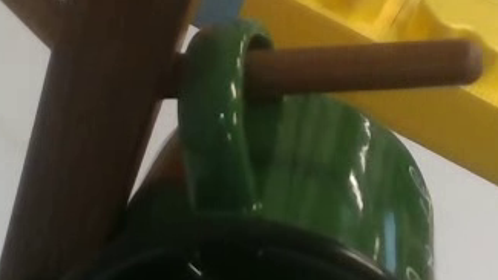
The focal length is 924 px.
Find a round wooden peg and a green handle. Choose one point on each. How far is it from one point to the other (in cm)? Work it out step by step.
Round wooden peg: pixel (374, 63), depth ≈ 15.6 cm
Green handle: pixel (218, 120), depth ≈ 15.5 cm
Difference in the image plane ≈ 2.8 cm
Depth difference = 15.6 - 15.5 = 0.1 cm
Total distance = √(difference in the image plane² + depth difference²) = √(2.8² + 0.1²) = 2.8 cm
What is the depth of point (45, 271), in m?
0.179
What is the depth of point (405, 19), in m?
0.932
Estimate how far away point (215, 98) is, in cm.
15.6
